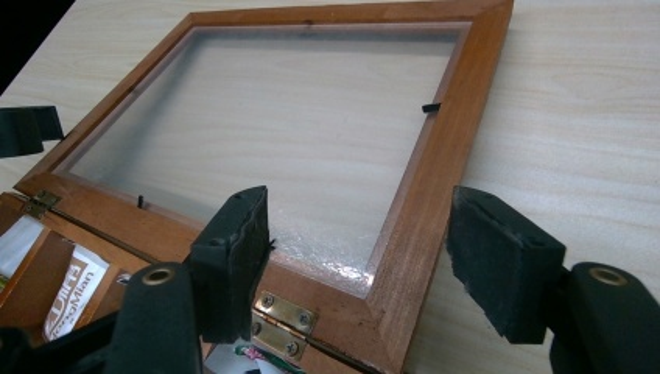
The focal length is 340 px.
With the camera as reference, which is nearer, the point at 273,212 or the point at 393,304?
the point at 393,304

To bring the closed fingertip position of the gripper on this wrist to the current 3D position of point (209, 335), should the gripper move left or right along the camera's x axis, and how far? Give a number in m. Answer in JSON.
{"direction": "left", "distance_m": 0.034}

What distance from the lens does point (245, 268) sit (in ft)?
0.249

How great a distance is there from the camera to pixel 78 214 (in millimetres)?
179

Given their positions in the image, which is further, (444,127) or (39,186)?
(39,186)

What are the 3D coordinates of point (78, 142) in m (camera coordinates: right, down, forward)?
(-0.169, -0.030, 0.226)

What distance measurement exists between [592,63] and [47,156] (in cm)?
32.7

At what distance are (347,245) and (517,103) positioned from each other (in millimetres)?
114

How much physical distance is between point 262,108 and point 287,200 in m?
0.077

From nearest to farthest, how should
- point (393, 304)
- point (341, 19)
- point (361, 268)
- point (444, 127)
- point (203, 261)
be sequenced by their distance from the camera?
point (203, 261), point (393, 304), point (444, 127), point (361, 268), point (341, 19)

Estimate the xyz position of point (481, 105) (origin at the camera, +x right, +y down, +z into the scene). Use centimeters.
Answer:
(6.6, -3.5, 14.5)

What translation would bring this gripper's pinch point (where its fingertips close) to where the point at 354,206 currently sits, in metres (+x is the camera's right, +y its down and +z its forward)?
(0.004, 0.004, 0.068)

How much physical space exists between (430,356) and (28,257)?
204 millimetres

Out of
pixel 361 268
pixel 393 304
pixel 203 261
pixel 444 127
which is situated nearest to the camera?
pixel 203 261

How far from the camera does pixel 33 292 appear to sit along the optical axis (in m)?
0.176

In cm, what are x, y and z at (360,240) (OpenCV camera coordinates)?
(1.6, 2.7, 17.1)

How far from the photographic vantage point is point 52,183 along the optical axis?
0.204 meters

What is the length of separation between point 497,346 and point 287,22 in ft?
0.776

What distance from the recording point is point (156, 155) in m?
0.253

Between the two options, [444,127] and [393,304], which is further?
[444,127]

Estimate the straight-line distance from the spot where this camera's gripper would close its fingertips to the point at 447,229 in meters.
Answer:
0.034

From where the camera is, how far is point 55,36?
0.416m

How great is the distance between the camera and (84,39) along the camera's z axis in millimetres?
383

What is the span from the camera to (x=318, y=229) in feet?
0.597

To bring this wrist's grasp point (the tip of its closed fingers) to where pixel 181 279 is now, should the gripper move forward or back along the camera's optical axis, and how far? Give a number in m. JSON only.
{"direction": "back", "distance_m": 0.048}

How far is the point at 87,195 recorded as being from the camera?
0.186 metres

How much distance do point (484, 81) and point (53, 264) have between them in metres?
0.238
